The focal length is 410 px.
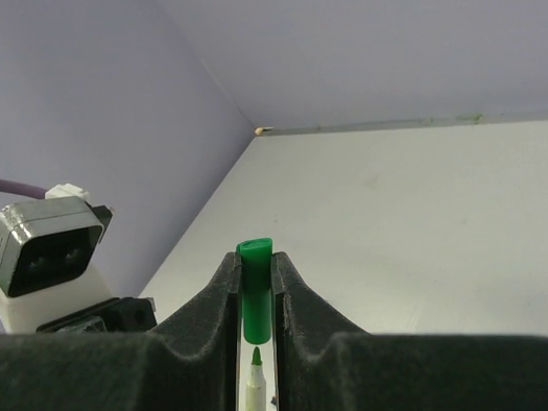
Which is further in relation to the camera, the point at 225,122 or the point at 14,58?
the point at 225,122

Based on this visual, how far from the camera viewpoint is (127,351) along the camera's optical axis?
3.4 centimetres

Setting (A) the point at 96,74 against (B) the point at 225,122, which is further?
(B) the point at 225,122

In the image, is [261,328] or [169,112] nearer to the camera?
[261,328]

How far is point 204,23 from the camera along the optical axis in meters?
0.78

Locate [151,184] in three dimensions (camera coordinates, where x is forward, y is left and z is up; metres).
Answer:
(0.840, 0.252, 0.044)

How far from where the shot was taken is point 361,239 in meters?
0.58

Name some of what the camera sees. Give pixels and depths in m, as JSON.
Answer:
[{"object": "green cap", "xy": [255, 290], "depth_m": 0.147}]

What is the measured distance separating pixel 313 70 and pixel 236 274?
666 millimetres

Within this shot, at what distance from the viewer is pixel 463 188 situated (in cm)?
53.4

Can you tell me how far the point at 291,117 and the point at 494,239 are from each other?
20.22 inches

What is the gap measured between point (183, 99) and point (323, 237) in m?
0.46

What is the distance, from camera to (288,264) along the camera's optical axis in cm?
12.6

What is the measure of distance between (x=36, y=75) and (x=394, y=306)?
0.67m

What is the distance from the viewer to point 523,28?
483 mm

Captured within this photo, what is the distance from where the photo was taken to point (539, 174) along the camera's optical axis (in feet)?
1.60

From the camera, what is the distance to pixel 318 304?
0.10 meters

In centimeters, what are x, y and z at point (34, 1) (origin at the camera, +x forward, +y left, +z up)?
(66.5, 39.4, 33.7)
